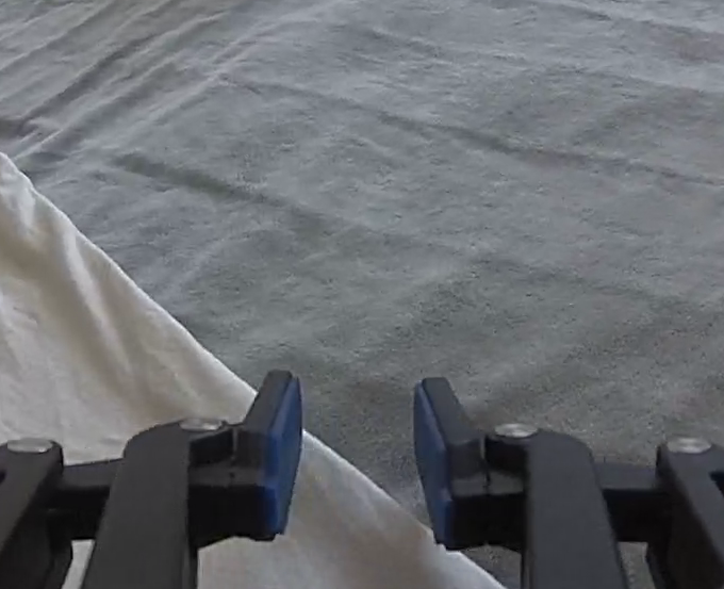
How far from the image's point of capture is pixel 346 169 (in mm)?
263

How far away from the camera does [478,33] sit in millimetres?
330

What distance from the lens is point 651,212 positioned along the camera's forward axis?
0.23 m

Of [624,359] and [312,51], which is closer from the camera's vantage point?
[624,359]

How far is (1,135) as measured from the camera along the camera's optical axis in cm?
29.7

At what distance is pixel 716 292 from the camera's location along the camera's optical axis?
20.6cm

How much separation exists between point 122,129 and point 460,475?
0.24 meters

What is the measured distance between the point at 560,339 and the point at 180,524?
144 mm

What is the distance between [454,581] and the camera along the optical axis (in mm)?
151

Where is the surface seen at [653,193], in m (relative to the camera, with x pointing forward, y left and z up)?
(0.240, -0.093, 0.031)

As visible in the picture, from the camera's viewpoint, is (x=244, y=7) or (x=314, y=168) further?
(x=244, y=7)

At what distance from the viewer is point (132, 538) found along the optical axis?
0.07 meters

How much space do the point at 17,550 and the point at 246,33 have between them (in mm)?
316

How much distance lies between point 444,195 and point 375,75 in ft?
0.28

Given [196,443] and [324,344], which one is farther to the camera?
[324,344]

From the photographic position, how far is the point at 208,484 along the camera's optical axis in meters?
0.09

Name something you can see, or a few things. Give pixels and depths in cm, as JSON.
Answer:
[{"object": "grey bed sheet", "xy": [562, 134], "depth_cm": 26.8}]

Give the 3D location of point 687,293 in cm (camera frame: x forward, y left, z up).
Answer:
(20.7, -9.0, -0.1)
